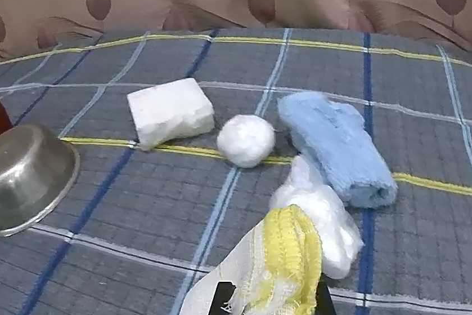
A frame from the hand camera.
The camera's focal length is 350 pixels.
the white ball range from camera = 26 cm
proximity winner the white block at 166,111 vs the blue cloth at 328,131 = The blue cloth
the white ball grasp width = 4 cm
